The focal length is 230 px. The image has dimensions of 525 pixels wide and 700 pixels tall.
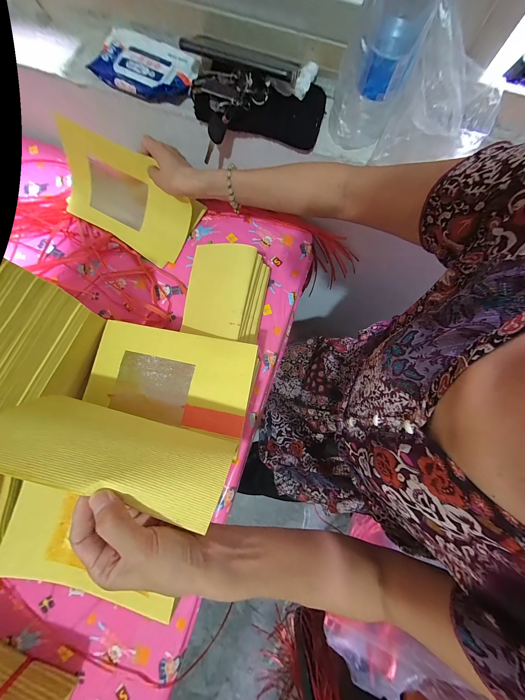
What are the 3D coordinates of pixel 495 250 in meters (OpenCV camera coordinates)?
(0.196, -0.083, 0.195)

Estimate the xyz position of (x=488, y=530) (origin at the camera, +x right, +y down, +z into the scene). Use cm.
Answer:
(15.3, 12.2, 15.8)

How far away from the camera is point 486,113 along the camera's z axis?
32.4cm

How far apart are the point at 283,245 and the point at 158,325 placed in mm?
301

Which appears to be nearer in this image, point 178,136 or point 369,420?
point 369,420

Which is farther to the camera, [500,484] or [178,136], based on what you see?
[178,136]

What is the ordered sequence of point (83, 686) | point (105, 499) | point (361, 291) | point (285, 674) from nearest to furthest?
point (105, 499) < point (83, 686) < point (361, 291) < point (285, 674)

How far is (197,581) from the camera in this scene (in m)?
0.19

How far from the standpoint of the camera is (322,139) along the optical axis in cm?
39.3

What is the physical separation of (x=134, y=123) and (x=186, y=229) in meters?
0.21

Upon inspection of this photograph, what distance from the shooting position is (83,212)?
0.46 meters

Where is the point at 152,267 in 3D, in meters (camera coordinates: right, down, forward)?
(-0.221, -0.167, 0.470)

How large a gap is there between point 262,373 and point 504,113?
20.58 inches

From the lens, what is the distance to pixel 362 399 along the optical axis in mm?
305

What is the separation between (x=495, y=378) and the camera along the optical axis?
15.5 centimetres

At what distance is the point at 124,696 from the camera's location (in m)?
0.34

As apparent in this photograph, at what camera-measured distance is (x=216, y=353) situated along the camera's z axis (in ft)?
1.14

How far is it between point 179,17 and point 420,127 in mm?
413

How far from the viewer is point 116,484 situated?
0.19 m

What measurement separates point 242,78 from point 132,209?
0.28m

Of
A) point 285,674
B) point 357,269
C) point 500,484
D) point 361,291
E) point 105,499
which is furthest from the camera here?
point 285,674

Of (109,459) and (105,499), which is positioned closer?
(105,499)

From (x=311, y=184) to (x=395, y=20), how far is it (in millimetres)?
161
